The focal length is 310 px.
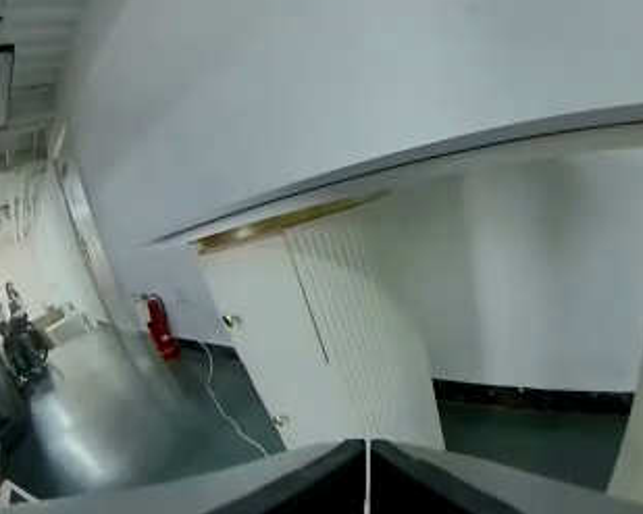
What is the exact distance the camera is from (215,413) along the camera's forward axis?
1.32 m

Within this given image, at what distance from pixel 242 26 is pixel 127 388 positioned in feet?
6.91

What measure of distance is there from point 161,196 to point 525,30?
169.0cm

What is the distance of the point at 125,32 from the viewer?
143.8 cm

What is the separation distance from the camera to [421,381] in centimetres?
62.2

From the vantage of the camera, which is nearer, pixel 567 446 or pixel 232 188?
pixel 567 446

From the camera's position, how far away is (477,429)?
764 mm

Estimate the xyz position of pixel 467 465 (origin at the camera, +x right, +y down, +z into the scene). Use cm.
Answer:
(4.2, 6.2, 7.6)

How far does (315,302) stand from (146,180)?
1631mm

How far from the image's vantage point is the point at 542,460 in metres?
0.58

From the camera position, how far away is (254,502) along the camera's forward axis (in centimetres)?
6.5

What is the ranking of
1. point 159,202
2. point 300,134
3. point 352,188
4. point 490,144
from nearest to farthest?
1. point 490,144
2. point 352,188
3. point 300,134
4. point 159,202

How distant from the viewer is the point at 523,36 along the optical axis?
51.6 centimetres

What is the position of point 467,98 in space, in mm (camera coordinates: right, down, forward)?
(320, -368, 634)

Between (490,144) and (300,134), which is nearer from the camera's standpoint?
(490,144)

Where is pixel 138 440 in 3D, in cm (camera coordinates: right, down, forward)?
(-90.0, 84.5, 128.2)

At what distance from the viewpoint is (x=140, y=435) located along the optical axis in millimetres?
1312

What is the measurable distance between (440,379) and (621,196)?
73.2cm

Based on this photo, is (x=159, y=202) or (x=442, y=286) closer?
(x=442, y=286)

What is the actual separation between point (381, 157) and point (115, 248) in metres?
2.77

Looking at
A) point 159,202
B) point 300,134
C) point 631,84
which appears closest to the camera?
point 631,84

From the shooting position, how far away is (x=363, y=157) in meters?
0.85

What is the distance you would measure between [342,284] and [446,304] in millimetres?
480
